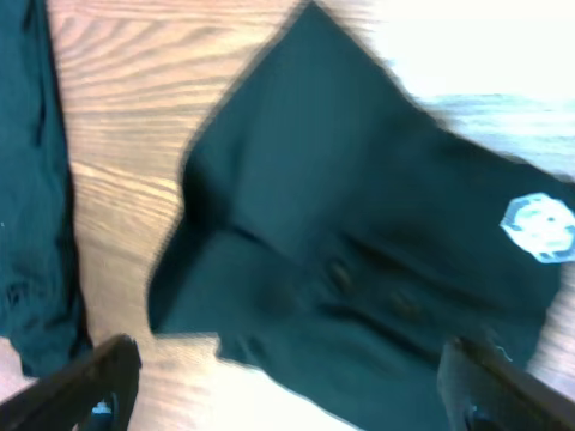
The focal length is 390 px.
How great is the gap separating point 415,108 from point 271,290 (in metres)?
0.13

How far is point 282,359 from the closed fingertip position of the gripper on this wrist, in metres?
0.16

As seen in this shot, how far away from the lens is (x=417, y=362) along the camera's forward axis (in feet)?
0.63

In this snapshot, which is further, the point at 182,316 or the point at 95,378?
the point at 182,316

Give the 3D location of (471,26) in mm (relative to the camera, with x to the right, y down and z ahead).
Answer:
(100, -103, 209)

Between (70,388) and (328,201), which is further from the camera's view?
(328,201)

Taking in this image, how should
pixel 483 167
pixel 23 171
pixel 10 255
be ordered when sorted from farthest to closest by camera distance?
1. pixel 10 255
2. pixel 23 171
3. pixel 483 167

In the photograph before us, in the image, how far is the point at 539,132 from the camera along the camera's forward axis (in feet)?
0.68

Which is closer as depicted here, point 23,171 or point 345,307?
point 345,307

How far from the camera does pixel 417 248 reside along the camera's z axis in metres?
0.19

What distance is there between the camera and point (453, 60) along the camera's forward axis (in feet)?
0.71

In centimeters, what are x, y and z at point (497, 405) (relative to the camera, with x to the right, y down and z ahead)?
(3.8, 3.5, 7.0)

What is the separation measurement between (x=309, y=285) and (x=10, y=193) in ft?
1.10

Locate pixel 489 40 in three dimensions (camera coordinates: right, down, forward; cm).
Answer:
(10.9, -9.4, 20.7)

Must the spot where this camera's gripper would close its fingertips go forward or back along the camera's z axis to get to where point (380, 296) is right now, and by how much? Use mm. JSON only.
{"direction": "forward", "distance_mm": 102}

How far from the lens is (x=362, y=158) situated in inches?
7.99

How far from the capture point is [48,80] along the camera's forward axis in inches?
13.25

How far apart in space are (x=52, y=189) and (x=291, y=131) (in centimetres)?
26.7

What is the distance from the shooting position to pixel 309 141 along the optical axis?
0.21 meters

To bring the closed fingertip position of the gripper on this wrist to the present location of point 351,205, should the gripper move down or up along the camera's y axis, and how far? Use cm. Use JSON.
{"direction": "up", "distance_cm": 4.0}

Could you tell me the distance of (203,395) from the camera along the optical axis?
344 millimetres

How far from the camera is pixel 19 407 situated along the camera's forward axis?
60 millimetres

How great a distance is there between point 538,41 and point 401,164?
96 mm

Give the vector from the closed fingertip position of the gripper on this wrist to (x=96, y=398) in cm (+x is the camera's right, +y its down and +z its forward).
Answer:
(-3.7, 0.1, -2.0)

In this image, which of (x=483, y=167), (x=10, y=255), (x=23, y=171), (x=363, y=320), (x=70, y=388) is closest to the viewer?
(x=70, y=388)

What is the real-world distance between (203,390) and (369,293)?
218mm

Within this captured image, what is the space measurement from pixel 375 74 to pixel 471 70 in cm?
5.2
